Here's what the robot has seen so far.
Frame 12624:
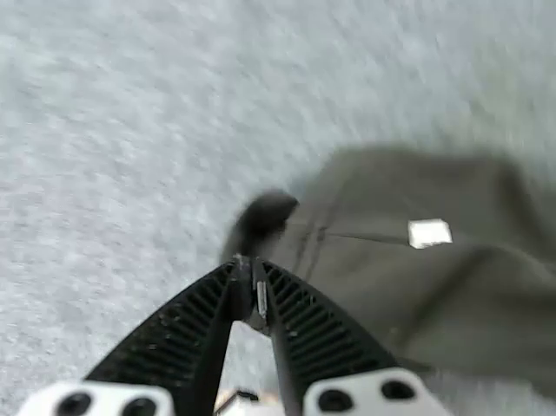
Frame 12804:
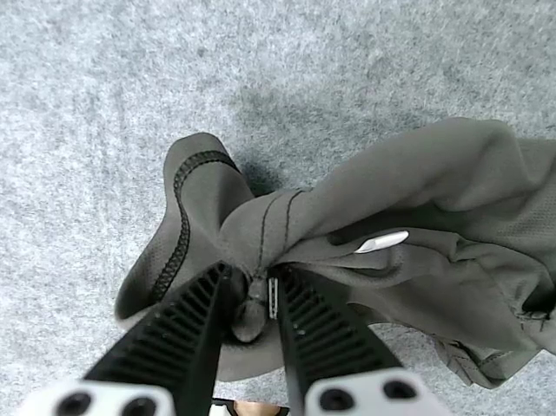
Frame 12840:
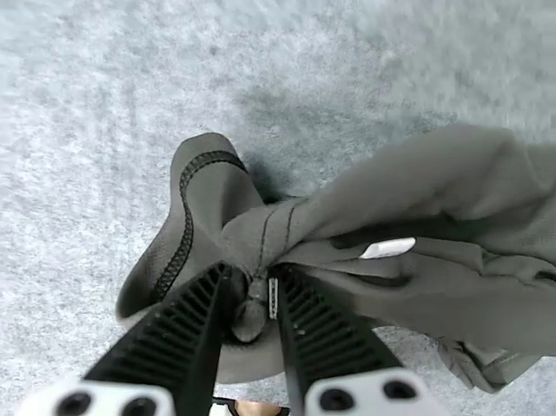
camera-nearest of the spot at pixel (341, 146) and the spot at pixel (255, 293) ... The spot at pixel (255, 293)
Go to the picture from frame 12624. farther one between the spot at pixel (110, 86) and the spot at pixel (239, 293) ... The spot at pixel (110, 86)
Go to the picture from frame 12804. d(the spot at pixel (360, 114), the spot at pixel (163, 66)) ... 0.097 m
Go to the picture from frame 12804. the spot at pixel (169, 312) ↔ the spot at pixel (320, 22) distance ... 0.143 m
